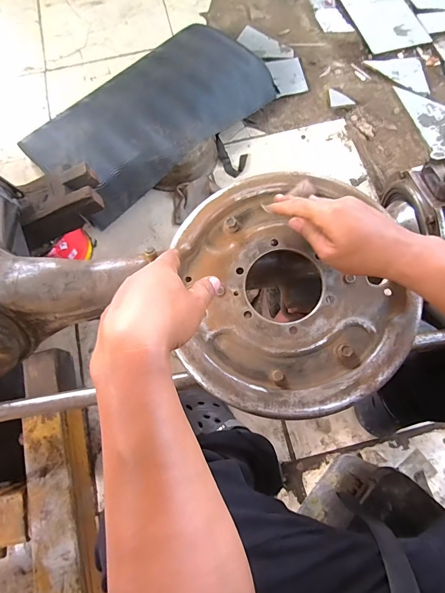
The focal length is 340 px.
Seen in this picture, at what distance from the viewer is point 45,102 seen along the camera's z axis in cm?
93.9

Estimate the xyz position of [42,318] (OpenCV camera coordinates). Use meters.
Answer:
(-0.245, 0.030, 0.459)

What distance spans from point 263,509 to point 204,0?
1315mm

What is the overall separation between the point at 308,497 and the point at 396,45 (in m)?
1.238

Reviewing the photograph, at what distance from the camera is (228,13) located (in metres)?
1.016

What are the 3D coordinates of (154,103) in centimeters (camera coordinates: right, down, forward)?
(-15.7, -44.8, 78.4)

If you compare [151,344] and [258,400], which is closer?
[151,344]

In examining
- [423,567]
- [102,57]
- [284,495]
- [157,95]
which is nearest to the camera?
[423,567]

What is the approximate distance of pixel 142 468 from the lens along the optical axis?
0.204 m

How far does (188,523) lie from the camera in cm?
19.9

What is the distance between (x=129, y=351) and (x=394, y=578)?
30.8cm

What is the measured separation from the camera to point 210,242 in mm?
443

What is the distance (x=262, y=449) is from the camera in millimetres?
565

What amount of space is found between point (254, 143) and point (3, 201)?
0.624 meters

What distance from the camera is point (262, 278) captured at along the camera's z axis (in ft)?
1.565

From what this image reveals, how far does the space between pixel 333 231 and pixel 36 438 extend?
1.812 ft

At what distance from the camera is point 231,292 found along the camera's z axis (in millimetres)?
420

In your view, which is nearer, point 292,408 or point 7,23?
point 292,408

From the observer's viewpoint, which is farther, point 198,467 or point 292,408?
point 292,408

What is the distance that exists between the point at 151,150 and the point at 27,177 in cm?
38.1

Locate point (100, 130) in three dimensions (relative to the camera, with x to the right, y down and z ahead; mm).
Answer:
(-281, -381, 774)

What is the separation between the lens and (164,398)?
0.719ft

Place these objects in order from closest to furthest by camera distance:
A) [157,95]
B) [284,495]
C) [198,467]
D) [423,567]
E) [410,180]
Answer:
[198,467], [423,567], [410,180], [284,495], [157,95]
